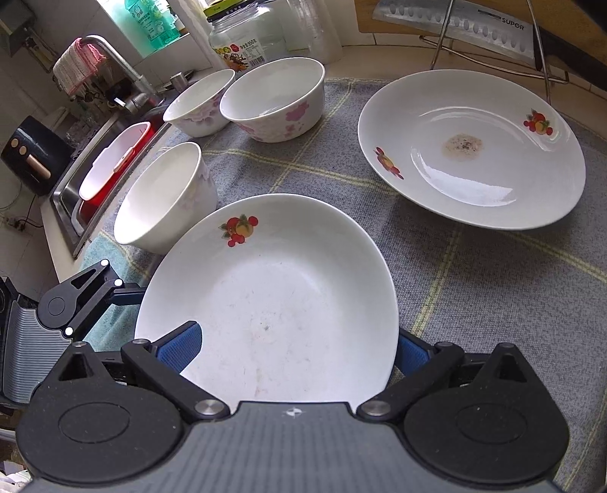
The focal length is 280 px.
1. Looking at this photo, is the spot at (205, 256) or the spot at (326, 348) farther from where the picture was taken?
The spot at (205, 256).
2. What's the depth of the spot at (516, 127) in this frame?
About 6.6 inches.
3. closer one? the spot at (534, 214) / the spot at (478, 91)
The spot at (534, 214).
